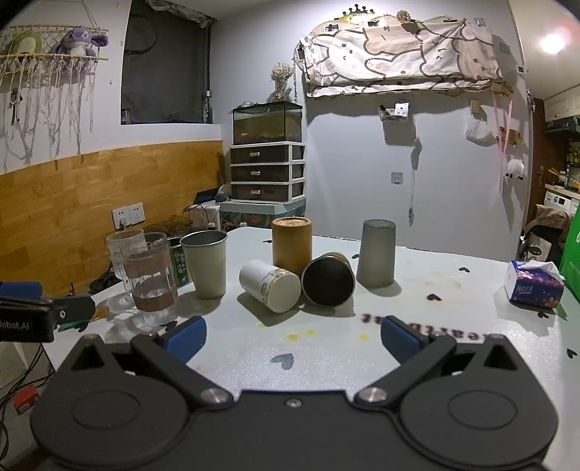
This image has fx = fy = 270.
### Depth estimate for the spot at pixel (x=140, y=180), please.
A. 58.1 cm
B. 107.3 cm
B

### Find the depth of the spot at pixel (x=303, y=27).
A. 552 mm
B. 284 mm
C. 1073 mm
C

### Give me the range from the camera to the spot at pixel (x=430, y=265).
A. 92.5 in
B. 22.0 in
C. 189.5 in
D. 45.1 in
B

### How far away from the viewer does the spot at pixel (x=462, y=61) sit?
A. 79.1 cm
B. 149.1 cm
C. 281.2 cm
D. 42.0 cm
A

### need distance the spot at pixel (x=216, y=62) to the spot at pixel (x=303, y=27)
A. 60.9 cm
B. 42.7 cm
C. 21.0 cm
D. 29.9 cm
A

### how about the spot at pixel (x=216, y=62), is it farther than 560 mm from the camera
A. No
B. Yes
B

